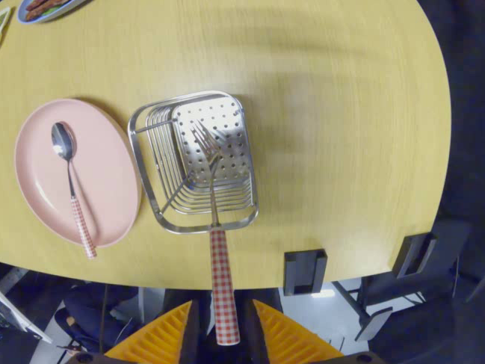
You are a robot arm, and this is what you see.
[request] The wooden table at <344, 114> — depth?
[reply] 227 mm
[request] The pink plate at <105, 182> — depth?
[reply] 254 mm
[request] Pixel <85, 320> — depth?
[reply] 700 mm
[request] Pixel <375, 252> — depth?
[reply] 287 mm
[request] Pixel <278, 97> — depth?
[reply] 223 mm
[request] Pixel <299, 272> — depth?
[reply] 284 mm
